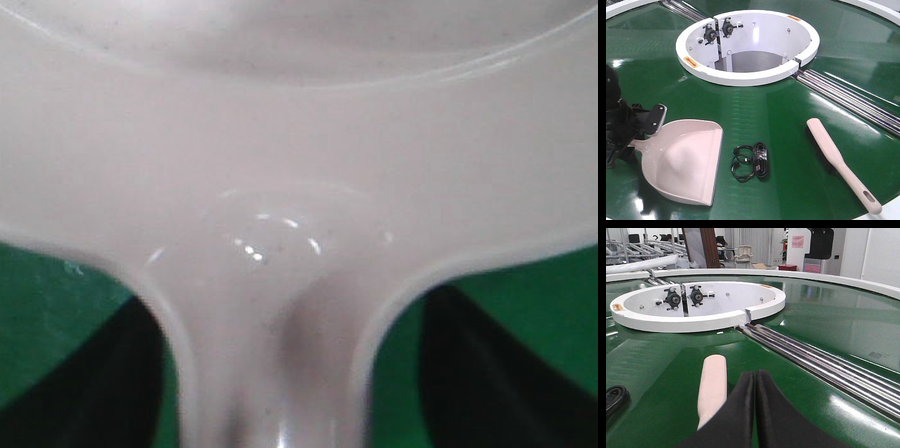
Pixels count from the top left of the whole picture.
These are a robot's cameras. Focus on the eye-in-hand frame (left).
Question: What distance separates the handle at (269,407) from the camera?
Answer: 95 mm

Question: To get my fingers lined up with the handle at (269,407), which way and how far do I move sideways?
Answer: 4 mm left

